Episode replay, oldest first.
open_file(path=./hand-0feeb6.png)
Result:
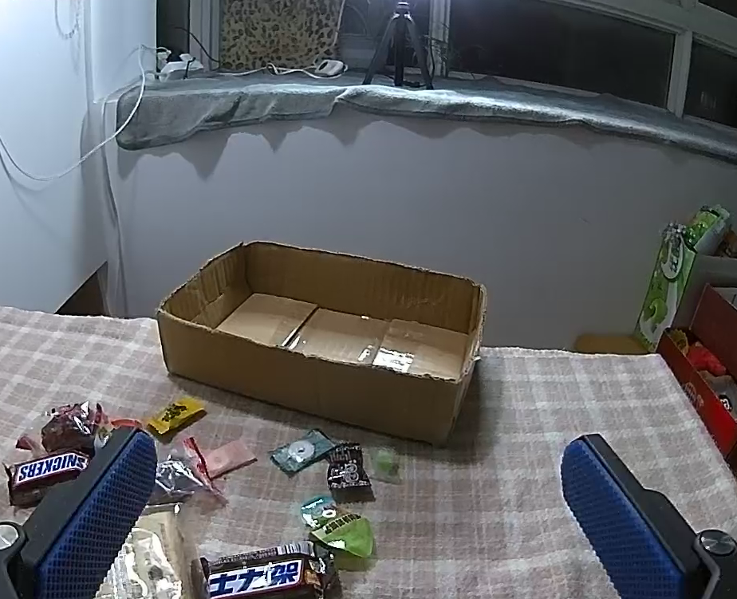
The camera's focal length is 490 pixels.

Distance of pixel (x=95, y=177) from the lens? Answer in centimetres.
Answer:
Around 79.1 cm.
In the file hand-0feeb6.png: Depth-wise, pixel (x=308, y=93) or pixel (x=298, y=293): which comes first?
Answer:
Pixel (x=298, y=293) is closer to the camera.
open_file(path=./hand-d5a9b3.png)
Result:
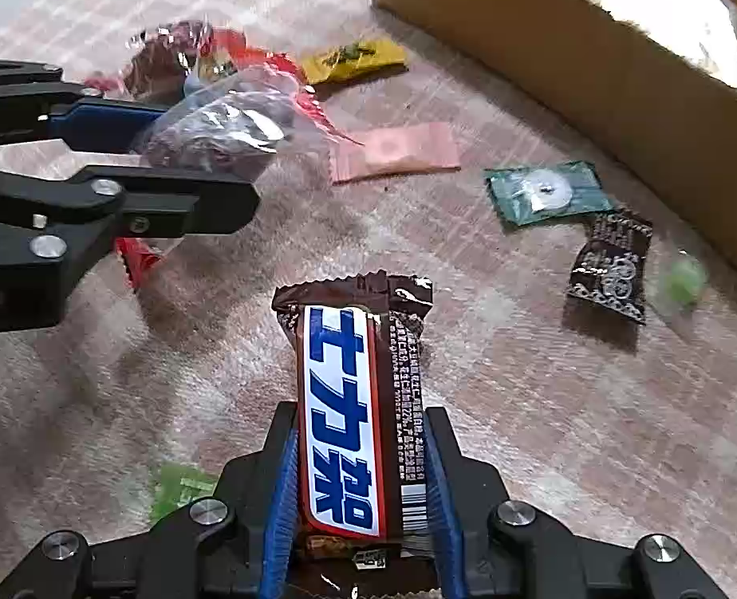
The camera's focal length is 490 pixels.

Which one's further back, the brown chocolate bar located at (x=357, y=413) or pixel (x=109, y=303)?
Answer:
It would be pixel (x=109, y=303).
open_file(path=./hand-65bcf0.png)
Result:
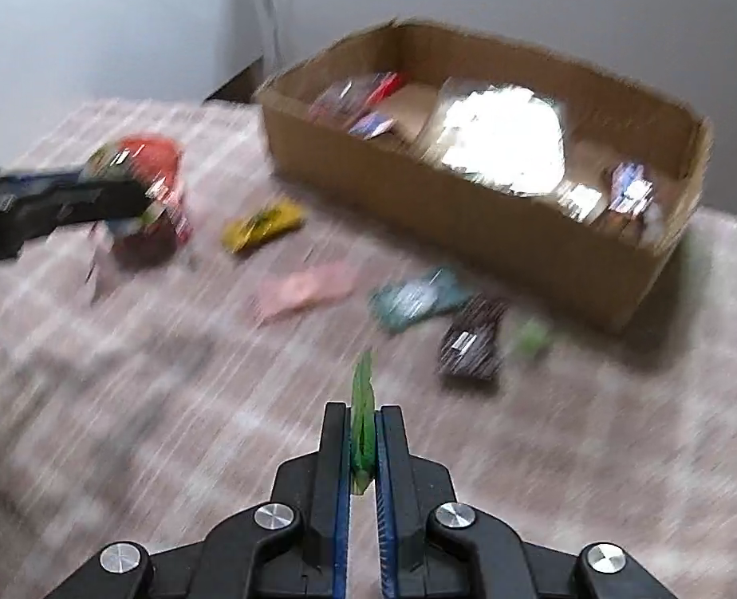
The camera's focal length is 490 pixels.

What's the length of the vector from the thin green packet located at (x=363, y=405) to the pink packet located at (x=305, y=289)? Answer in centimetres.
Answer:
~14.3 cm
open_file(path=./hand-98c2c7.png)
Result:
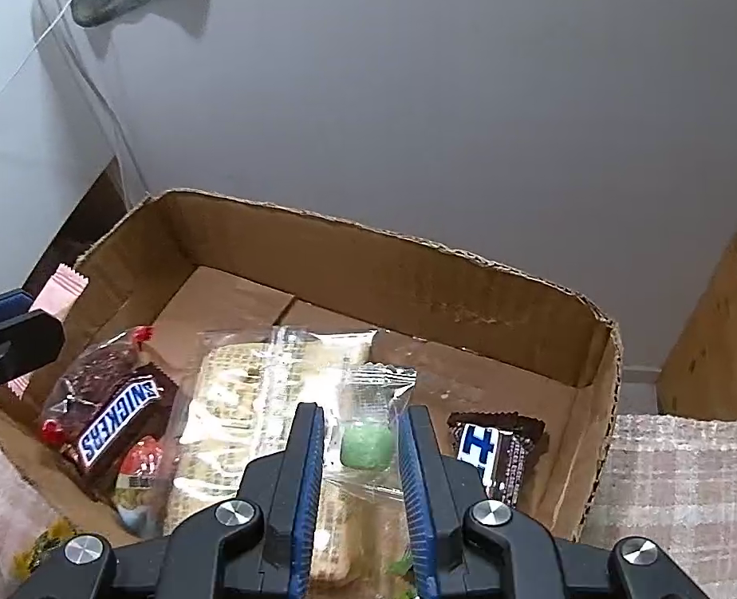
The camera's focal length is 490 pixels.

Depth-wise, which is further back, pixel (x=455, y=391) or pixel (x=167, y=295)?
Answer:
My answer is pixel (x=167, y=295).
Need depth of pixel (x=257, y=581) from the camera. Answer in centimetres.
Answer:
Approximately 6.4 cm.
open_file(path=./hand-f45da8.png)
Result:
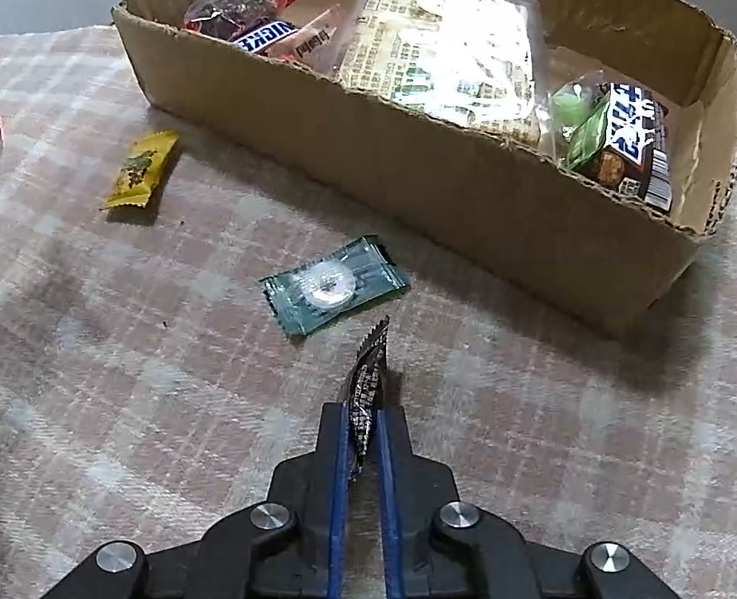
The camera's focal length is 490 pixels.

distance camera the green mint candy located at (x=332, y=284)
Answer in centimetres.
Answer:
It's roughly 16.9 cm from the lens.
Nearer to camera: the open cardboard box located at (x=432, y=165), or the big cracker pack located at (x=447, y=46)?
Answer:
It's the open cardboard box.
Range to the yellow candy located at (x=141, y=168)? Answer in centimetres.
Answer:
Around 19.3 cm.
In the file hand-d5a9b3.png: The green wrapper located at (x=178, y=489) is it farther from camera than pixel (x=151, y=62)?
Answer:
No.
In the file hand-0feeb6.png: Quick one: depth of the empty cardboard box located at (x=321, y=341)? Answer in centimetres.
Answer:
46.5 cm or so.
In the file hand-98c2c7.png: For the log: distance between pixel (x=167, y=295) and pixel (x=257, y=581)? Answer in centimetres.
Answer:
About 25.6 cm, straight-line.
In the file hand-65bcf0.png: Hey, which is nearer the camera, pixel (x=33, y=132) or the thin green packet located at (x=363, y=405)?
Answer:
That's the thin green packet located at (x=363, y=405).
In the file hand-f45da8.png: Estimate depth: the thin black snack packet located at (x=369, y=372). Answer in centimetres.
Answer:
Somewhere near 15.1 cm.
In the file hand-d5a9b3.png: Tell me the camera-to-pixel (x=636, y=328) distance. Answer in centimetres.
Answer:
14.7 cm or so.
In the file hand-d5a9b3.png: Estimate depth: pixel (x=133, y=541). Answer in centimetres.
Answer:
Looks like 7.3 cm.
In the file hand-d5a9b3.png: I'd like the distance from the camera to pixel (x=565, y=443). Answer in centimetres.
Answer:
Somewhere near 13.2 cm.
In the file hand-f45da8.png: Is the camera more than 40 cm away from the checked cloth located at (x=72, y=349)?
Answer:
No.
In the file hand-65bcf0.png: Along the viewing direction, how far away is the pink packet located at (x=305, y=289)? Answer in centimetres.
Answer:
Roughly 25.6 cm from the viewpoint.
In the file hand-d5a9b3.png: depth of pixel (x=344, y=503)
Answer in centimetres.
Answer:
The camera is 9.7 cm from pixel (x=344, y=503).
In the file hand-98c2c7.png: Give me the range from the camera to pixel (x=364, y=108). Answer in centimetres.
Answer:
Estimated at 56.6 cm.
